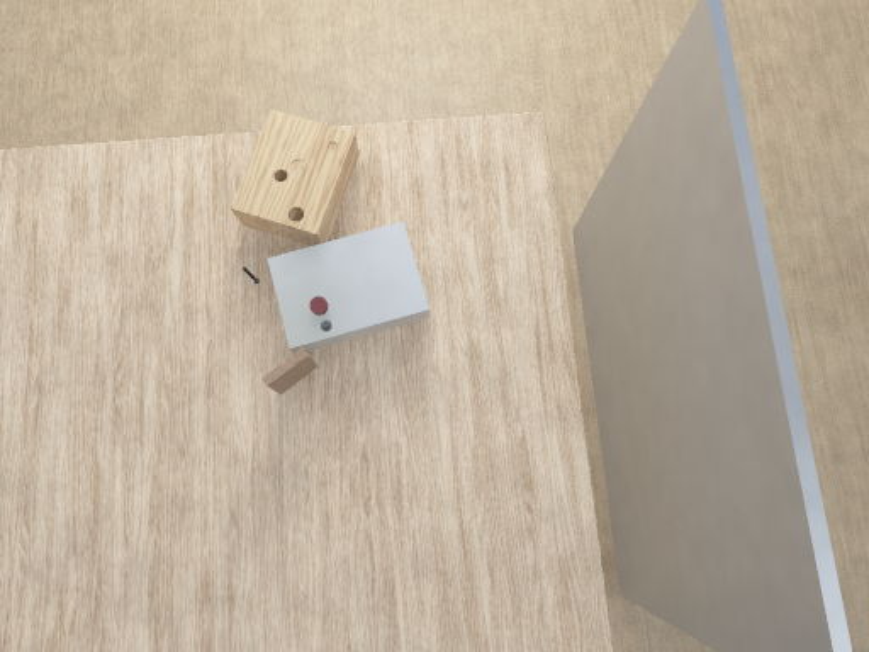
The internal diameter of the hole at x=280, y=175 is 2.1 cm.
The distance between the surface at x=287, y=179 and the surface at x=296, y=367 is 29.4 cm.
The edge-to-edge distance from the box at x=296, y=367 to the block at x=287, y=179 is 17.8 cm.
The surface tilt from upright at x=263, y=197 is 90 degrees.
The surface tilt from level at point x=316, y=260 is 0 degrees.
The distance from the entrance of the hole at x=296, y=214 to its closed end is 2.7 cm.
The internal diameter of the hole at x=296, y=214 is 2.4 cm.
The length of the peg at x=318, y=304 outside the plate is 1.1 cm.
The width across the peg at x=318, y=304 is 2.7 cm.
